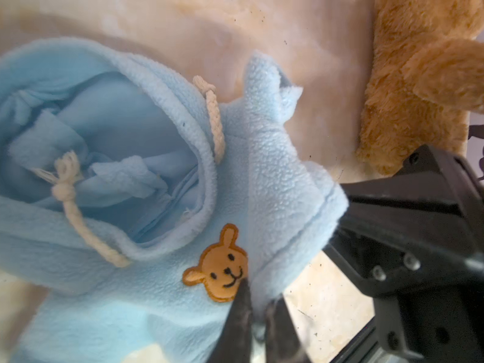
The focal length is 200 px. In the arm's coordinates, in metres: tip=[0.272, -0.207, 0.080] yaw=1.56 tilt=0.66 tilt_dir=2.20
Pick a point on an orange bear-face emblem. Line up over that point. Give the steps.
Orange bear-face emblem: at (220, 271)
Where the gripper would land: (204, 238)
Error right in the picture ≈ -0.010 m (measured parallel to the ground, though from here the point appears right of the landing spot)
Error up in the picture ≈ 0.005 m (measured parallel to the ground, though from here the point appears below the landing spot)
Picture right, in the arm's axes = (cos(yaw), sin(yaw)) = (cos(1.56), sin(1.56)) = (0.011, 1.000)
Picture up, in the arm's axes = (-sin(yaw), cos(yaw)) = (-1.000, 0.011)
Move = error right * picture right + error up * picture up = -0.010 * (0.011, 1.000) + 0.005 * (-1.000, 0.011) = (-0.005, -0.010) m
Goal = tip + move = (0.272, -0.207) + (-0.005, -0.010) = (0.267, -0.217) m
Distance to move = sqrt((-0.005)^2 + (-0.010)^2) = 0.011 m
Lined up to begin with (within 0.02 m)? 0.011 < 0.02, so yes
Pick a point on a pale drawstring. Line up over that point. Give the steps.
Pale drawstring: at (68, 163)
Where the gripper would land: (204, 238)
Error right in the picture ≈ -0.070 m
Error up in the picture ≈ 0.055 m
Picture right, in the arm's axes = (cos(yaw), sin(yaw)) = (cos(1.56), sin(1.56)) = (0.011, 1.000)
Picture up, in the arm's axes = (-sin(yaw), cos(yaw)) = (-1.000, 0.011)
Move = error right * picture right + error up * picture up = -0.070 * (0.011, 1.000) + 0.055 * (-1.000, 0.011) = (-0.056, -0.069) m
Goal = tip + move = (0.272, -0.207) + (-0.056, -0.069) = (0.216, -0.276) m
Distance to move = sqrt((-0.056)^2 + (-0.069)^2) = 0.089 m
Lined up to begin with (within 0.02 m)? 0.089 >= 0.02, so no
